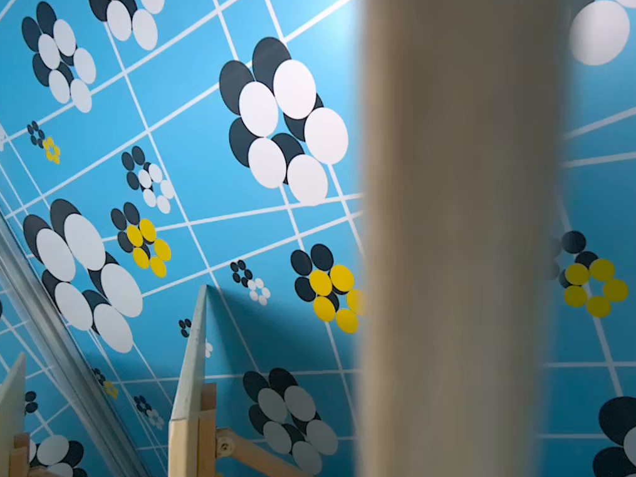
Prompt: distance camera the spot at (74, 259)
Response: 30.9 in

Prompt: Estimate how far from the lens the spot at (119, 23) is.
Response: 22.2 in

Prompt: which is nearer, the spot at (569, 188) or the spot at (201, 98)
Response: the spot at (569, 188)

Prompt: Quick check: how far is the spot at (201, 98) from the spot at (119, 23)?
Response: 5.4 in

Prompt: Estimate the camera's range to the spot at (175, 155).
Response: 22.9 in

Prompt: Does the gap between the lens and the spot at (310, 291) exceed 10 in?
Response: yes

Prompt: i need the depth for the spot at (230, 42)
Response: 19.0 in

